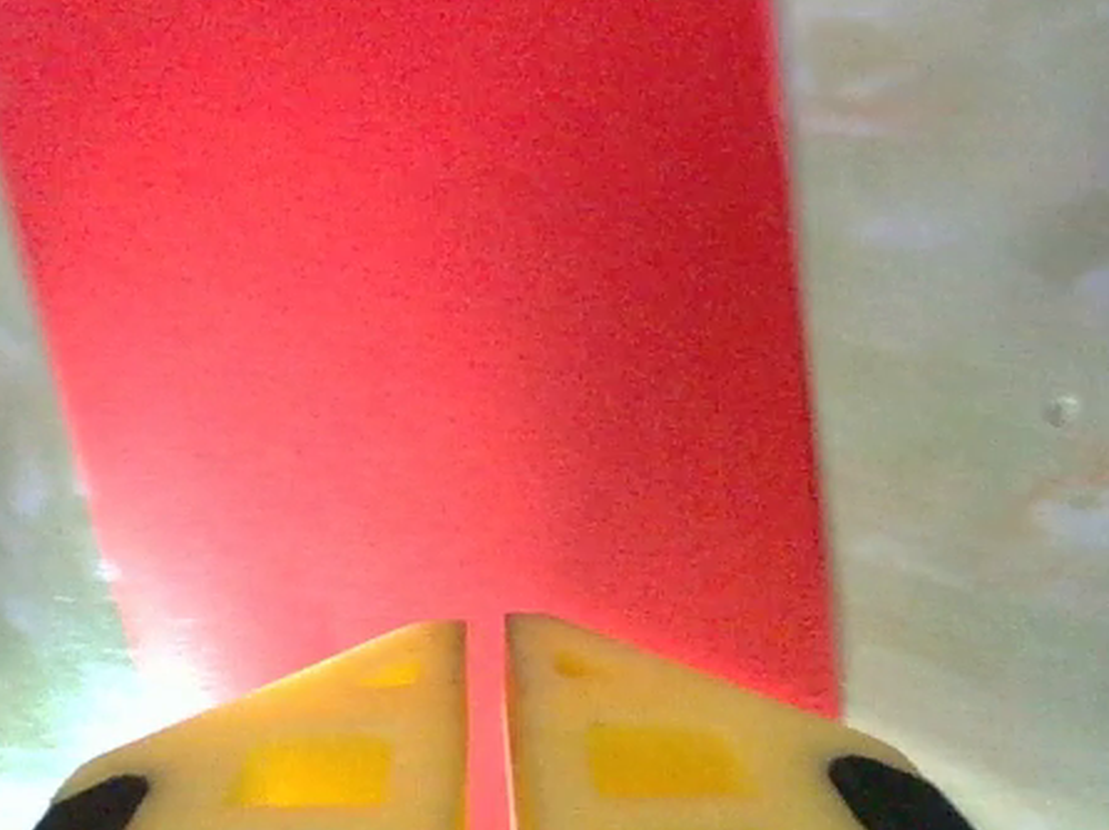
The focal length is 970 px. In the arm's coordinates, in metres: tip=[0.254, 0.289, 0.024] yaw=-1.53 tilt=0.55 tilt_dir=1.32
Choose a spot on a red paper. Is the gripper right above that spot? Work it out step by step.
Red paper: pixel (369, 33)
Where the gripper would land: (558, 576)
Offset right in the image ≈ -0.021 m
Offset up in the image ≈ 0.059 m
Image right, in the arm's axes = (cos(yaw), sin(yaw)) = (cos(-1.53), sin(-1.53)) = (0.041, -0.999)
Image up, in the arm's axes = (-sin(yaw), cos(yaw)) = (0.999, 0.041)
Move = offset right × image right + offset up × image up = -0.021 × (0.041, -0.999) + 0.059 × (0.999, 0.041) = (0.058, 0.023) m
New position = tip + move = (0.254, 0.289) + (0.058, 0.023) = (0.312, 0.312) m
Distance to move = √(0.058² + 0.023²) = 0.062 m
Lined up (within 0.02 m)? 0.062 ≥ 0.02, so no
